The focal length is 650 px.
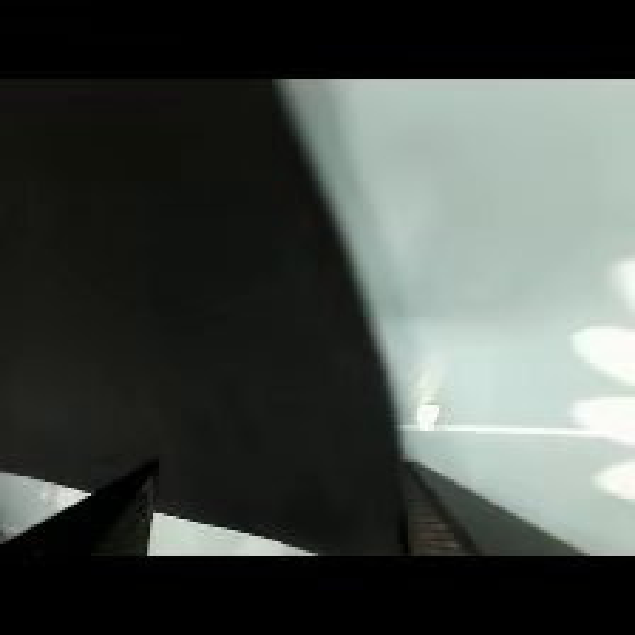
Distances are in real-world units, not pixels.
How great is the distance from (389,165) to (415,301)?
42 mm

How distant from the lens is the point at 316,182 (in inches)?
7.62

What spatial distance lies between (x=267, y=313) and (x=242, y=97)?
0.229 feet

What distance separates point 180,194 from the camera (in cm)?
21.2

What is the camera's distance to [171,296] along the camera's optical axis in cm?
23.6

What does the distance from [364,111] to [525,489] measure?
0.129 metres

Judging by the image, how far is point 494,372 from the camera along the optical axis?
0.195m

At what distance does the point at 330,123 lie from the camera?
182 millimetres

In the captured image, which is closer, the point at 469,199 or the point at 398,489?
the point at 469,199

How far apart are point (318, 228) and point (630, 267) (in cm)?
8.6

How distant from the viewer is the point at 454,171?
170 millimetres

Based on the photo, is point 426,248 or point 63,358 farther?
point 63,358

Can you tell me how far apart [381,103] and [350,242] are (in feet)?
0.138

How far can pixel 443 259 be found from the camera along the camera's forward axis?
18.6 cm

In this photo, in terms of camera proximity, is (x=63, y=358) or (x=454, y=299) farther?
(x=63, y=358)

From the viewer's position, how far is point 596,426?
18.5 cm

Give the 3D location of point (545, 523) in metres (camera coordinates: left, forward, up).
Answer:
(-0.089, 0.215, -0.056)

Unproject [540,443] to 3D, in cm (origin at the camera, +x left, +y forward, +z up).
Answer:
(-8.1, 20.0, -2.8)

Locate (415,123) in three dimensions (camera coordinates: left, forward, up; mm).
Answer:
(-36, 170, 60)

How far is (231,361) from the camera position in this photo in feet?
0.789
